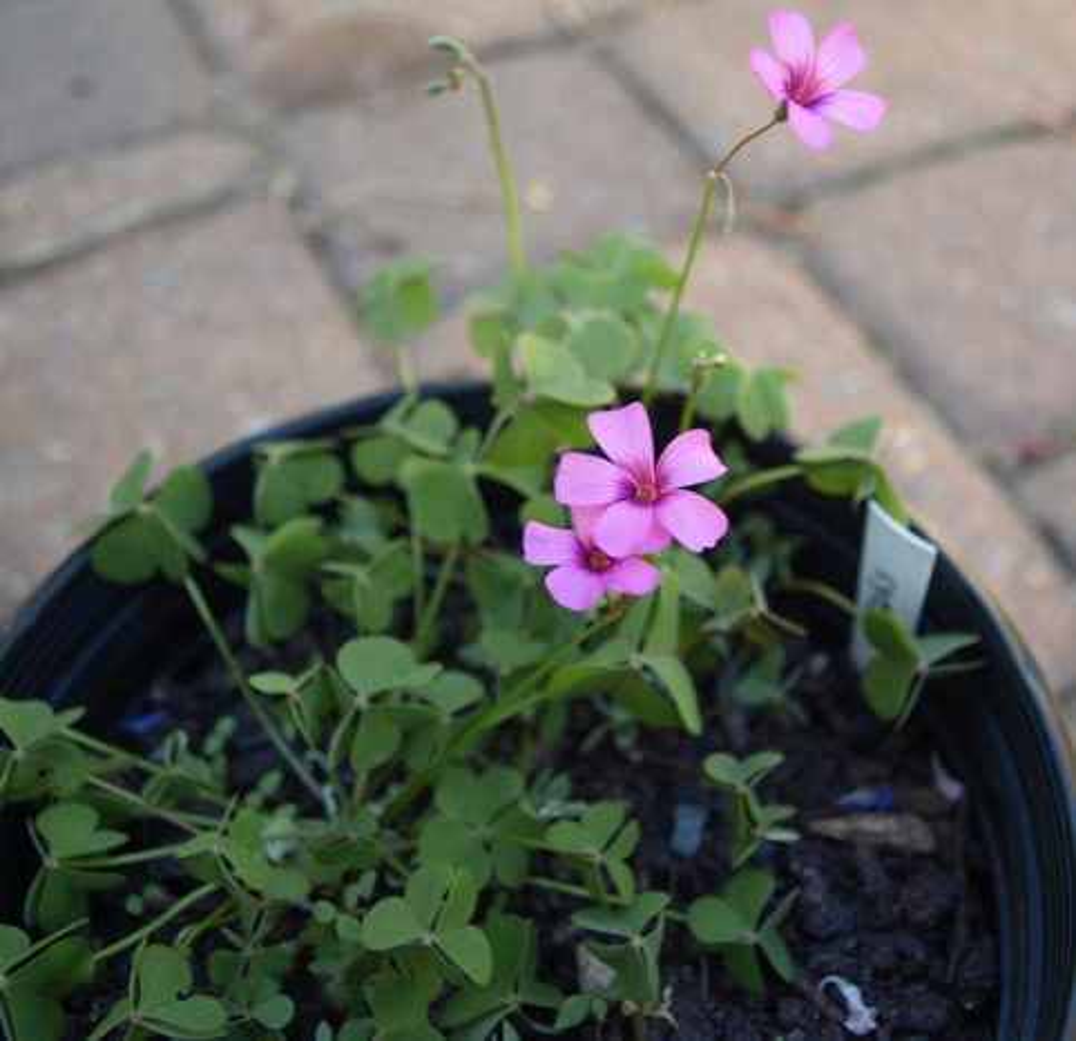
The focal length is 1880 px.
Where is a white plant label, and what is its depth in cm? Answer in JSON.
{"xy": [889, 577], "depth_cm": 38.5}
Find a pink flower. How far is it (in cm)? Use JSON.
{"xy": [644, 485], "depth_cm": 31.8}
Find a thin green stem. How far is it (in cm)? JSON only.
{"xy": [690, 262], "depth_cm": 35.4}
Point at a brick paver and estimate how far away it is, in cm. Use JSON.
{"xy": [456, 173], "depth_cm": 58.3}
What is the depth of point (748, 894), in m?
0.363
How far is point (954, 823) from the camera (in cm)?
39.0
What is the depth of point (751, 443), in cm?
41.1
